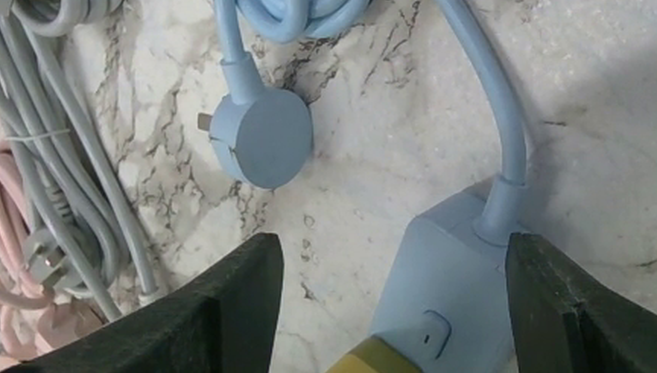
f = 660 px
Distance from camera to the spot at pixel [66, 244] minus distance to the spot at pixel [353, 15]: what is it, in cm? Round it. Use a full sentence.
Relative to the camera, the spot at pixel [66, 244] is deeper than the spot at pixel [353, 15] by 15 centimetres.
Depth reading at the spot at pixel [311, 131], in cm? Round it. Use a full sentence.
The spot at pixel [311, 131] sits 25 centimetres from the camera.
Depth reading at the spot at pixel [276, 134], in cm? Round it. Use a full sentence.
The range from the camera to the spot at pixel [276, 134] is 24 centimetres.
The spot at pixel [311, 131] and the spot at pixel [3, 49]: distance, in cm? Round it. Use a full sentence.
The distance from the spot at pixel [311, 131] to the spot at pixel [3, 49] is 18 centimetres.
Find the depth of the spot at pixel [329, 142]. Report lengths in cm. Round it. Use a full sentence.
The spot at pixel [329, 142] has a depth from the camera of 25 centimetres.
How far back is the spot at pixel [3, 49] relative to the spot at pixel [618, 312], as seen by the camera, in cm? Round it. Use a full sentence.
The spot at pixel [3, 49] is farther from the camera than the spot at pixel [618, 312] by 25 centimetres.
The spot at pixel [353, 15] and the spot at pixel [276, 134]: distance, in cm? Round it. Use a full sentence.
Measured point to point, the spot at pixel [353, 15] and the spot at pixel [276, 134] are 6 centimetres apart.
